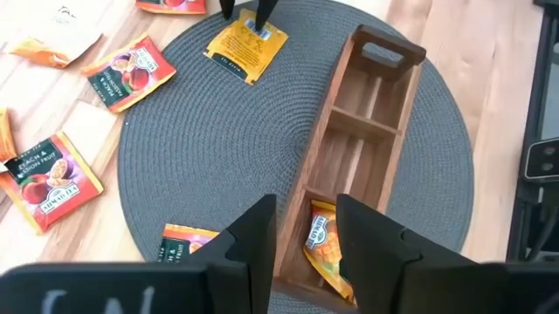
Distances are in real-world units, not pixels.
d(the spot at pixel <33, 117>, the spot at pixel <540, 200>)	0.524 meters
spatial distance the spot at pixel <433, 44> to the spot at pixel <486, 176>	0.168 meters
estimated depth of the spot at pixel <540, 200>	0.298 meters
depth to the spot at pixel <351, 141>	0.292 meters
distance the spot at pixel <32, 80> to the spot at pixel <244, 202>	0.245 meters
